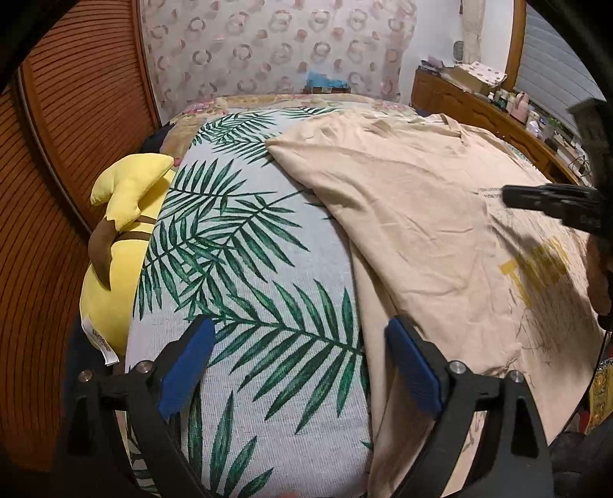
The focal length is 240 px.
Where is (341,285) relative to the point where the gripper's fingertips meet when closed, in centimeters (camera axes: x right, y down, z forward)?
(2.4, -2.0, 0.1)

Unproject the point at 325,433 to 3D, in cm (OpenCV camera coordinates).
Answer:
(1.1, 7.9, 8.6)

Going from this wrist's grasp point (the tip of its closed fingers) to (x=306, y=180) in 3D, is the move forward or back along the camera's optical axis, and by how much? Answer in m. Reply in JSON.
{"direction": "forward", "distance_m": 0.049}

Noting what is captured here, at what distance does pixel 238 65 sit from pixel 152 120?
1.038 m

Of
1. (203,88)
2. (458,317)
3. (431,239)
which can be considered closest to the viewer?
(458,317)

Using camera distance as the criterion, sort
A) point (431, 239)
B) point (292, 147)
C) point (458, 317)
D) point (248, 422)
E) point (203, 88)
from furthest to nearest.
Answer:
point (203, 88)
point (292, 147)
point (431, 239)
point (458, 317)
point (248, 422)

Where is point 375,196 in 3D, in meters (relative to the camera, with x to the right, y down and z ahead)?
(0.058, -0.047, 0.171)

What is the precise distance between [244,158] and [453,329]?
22.0 cm

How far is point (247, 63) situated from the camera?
1.343 m

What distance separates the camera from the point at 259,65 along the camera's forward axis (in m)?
1.385

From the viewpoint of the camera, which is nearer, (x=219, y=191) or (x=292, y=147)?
(x=219, y=191)

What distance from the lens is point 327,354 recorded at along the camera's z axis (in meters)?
0.109

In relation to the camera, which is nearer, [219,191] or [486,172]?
[219,191]

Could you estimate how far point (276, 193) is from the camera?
7.04 inches

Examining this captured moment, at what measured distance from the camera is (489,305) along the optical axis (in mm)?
119

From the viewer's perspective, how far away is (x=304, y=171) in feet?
0.608

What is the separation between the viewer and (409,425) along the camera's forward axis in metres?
0.083

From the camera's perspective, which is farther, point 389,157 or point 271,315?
point 389,157

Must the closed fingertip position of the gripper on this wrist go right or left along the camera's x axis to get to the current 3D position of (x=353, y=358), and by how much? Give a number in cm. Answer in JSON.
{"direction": "right", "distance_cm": 2.6}

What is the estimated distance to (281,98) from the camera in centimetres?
108.6

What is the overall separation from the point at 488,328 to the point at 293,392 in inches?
4.87

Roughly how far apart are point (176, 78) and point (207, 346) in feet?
6.938

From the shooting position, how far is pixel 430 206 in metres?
0.172

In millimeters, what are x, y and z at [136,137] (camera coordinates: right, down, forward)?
(-661, -491, 695)

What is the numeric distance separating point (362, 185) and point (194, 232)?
130mm

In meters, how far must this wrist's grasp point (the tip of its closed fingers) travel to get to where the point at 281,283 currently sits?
0.023

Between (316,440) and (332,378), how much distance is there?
0.032 m
